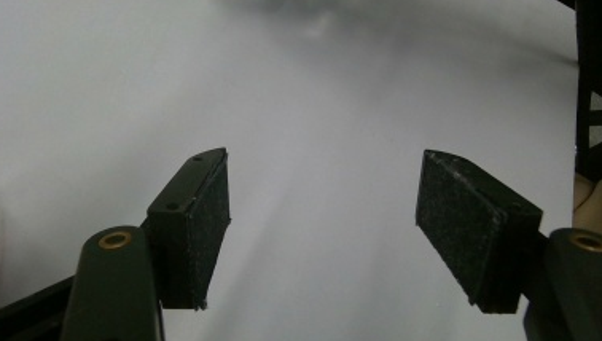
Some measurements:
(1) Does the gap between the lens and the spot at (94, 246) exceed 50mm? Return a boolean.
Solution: True
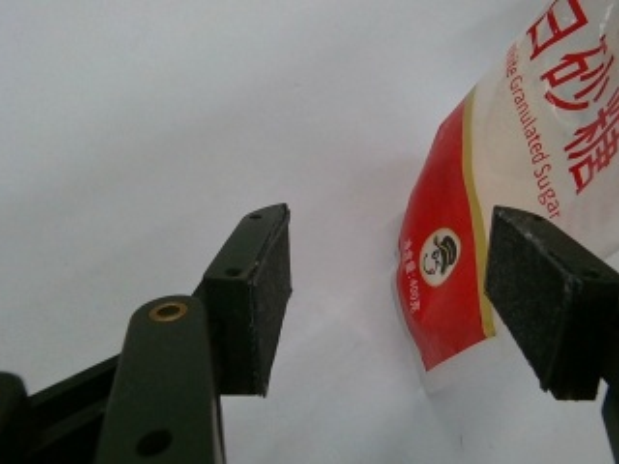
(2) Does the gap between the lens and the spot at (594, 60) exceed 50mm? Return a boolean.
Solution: True
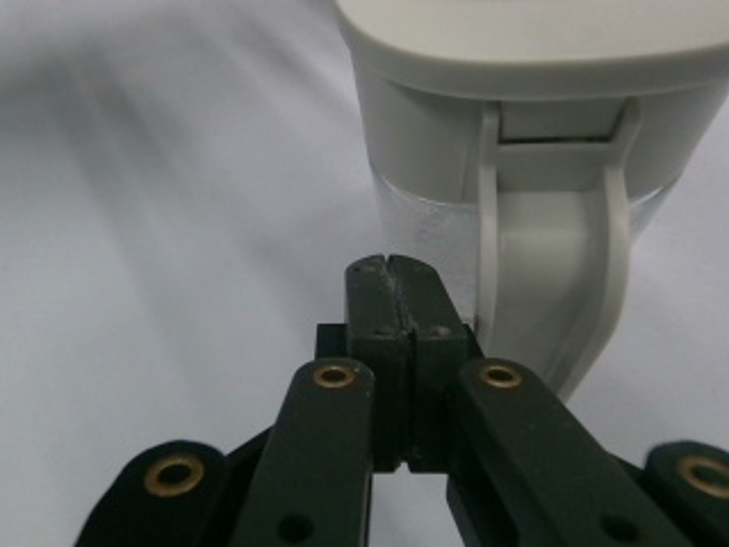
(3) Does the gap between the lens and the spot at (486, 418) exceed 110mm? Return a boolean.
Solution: False
